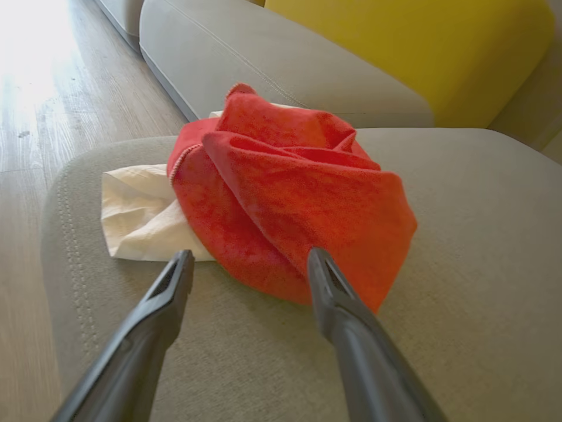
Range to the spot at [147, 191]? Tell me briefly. The depth is 22.1 cm.
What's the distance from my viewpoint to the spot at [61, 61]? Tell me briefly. It's 118.0 cm away.
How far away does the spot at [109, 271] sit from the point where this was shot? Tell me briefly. Its depth is about 19.9 cm.
